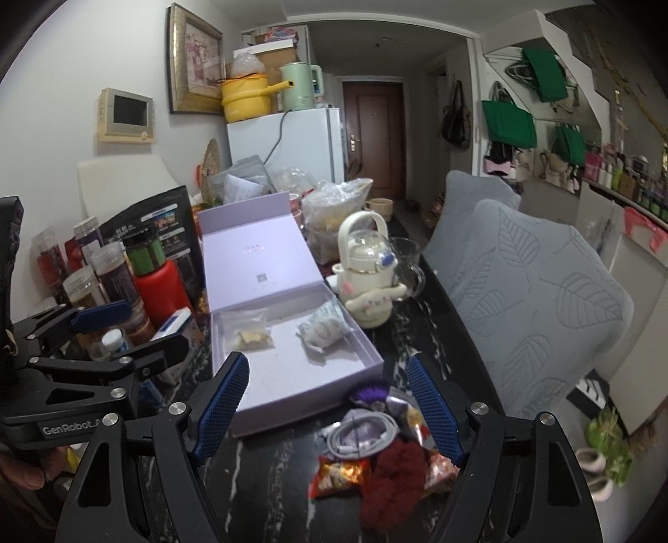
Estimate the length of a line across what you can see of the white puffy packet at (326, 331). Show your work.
Real size ≈ 5.7 cm
Edge pixels: (313, 313), (335, 342)
Size in pixels = √((335 - 313)² + (342 - 313)²) = 36 px
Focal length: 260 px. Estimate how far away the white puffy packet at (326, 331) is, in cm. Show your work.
Depth = focal length · real size / size in pixels = 260 · 5.7 / 36 = 41.2 cm
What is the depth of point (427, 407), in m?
0.09
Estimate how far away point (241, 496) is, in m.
0.21
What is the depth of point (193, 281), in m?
0.52
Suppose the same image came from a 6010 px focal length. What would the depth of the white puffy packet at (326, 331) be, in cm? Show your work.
Depth = focal length · real size / size in pixels = 6010 · 5.7 / 36 = 951.6 cm
